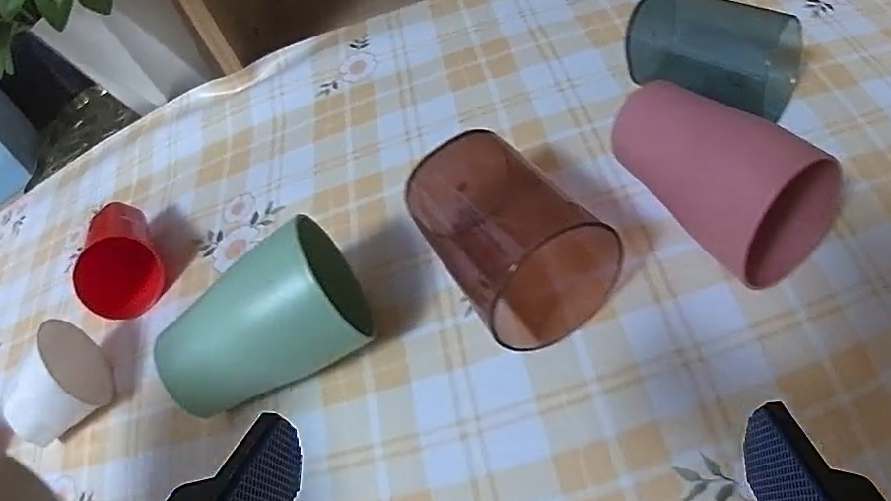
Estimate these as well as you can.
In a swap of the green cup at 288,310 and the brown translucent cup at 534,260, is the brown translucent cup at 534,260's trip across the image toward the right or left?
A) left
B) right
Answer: A)
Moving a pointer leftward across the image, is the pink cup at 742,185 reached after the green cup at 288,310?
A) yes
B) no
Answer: B)
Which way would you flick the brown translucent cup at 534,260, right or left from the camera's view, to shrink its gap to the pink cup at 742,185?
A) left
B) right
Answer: B)
